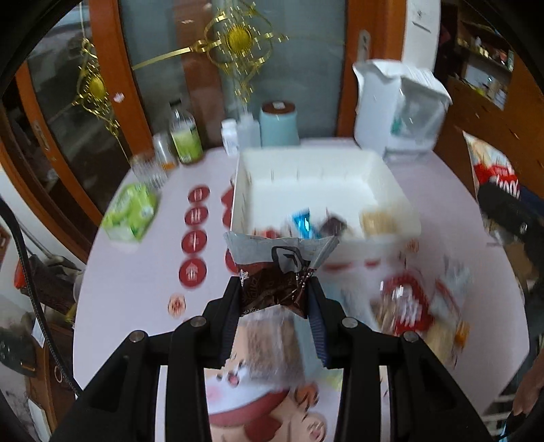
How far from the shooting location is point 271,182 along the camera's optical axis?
0.486m

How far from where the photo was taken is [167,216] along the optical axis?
1.452 feet

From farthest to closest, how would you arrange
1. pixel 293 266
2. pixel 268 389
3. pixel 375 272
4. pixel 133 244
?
pixel 133 244
pixel 375 272
pixel 268 389
pixel 293 266

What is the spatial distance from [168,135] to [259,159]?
27.4 centimetres

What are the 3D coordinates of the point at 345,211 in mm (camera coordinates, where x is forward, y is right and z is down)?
(429, 162, -41)

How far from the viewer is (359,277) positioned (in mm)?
339

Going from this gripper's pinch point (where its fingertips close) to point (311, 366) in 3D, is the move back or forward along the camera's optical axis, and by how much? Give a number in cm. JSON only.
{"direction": "forward", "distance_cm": 7.6}

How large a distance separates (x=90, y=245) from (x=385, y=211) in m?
1.442

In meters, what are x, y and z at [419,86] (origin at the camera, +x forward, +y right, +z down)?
(0.329, 0.377, -0.364)

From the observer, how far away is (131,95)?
0.396 meters

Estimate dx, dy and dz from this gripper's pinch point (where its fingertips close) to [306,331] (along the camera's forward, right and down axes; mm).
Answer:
(114, 47, 95)

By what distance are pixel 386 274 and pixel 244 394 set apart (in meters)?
0.314

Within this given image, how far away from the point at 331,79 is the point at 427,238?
1.687 ft

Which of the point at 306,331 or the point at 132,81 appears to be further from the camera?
the point at 132,81

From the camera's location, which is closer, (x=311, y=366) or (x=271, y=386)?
(x=311, y=366)

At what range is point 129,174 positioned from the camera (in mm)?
553

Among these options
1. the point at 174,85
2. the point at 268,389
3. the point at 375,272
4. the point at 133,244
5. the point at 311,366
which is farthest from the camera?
the point at 174,85

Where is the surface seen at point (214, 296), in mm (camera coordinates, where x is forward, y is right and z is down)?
(331, -94, 110)

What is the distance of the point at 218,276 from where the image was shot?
0.353m

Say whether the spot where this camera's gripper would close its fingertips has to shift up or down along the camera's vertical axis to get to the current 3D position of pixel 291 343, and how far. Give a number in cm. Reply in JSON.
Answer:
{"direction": "down", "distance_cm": 11.5}

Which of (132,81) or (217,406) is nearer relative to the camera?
(217,406)

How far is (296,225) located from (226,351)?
0.322 metres

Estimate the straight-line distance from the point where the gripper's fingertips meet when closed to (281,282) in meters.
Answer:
0.019

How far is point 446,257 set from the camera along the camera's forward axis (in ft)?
1.134

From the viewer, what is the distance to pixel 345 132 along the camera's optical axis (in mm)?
625

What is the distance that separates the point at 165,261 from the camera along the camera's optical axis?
37.1 centimetres

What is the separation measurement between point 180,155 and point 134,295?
0.379 m
